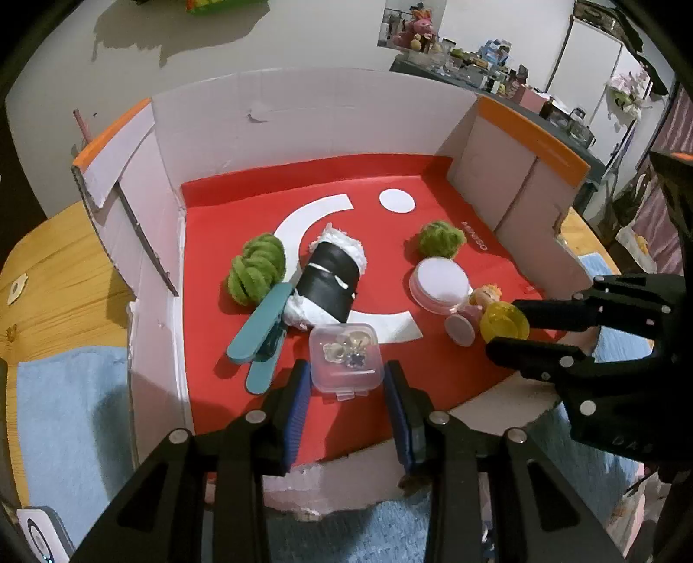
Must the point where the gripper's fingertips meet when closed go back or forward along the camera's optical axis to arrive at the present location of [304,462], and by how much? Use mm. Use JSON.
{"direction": "back", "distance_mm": 24}

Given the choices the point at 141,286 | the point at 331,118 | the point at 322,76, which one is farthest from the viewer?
the point at 331,118

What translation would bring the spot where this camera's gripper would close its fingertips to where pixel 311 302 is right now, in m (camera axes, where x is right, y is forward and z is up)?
(-0.017, 0.001, 0.034)

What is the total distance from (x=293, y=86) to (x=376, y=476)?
233 mm

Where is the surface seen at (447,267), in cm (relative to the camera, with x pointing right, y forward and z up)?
(6.8, 16.9, 2.2)

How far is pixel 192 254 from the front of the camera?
166mm

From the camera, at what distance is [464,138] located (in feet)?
0.698

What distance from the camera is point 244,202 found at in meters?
0.197

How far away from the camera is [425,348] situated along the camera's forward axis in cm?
14.8

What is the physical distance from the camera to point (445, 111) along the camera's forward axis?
7.32 inches

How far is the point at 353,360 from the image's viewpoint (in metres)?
0.119

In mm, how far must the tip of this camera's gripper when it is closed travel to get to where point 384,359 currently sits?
24

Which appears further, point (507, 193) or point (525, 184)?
point (507, 193)

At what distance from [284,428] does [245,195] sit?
7.41 inches

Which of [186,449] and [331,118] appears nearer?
[186,449]

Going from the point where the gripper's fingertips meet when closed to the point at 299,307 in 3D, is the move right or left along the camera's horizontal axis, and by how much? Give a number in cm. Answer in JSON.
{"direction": "left", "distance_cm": 2.3}

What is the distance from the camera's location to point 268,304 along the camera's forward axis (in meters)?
0.127

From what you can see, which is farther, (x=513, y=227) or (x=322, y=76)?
(x=513, y=227)

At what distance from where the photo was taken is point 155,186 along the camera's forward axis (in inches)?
5.01

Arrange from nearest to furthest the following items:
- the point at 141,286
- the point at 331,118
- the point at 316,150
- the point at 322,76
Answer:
the point at 141,286
the point at 322,76
the point at 331,118
the point at 316,150

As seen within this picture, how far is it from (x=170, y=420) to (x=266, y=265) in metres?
0.094

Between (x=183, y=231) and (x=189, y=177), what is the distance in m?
0.043

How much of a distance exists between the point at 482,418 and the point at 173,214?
0.230 m

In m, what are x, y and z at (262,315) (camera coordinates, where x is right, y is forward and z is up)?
(-0.040, 0.121, -0.007)

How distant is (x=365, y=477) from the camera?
8.7 cm

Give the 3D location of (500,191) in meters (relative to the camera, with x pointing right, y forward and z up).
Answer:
(0.142, 0.200, 0.100)

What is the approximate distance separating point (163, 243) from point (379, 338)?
0.145 metres
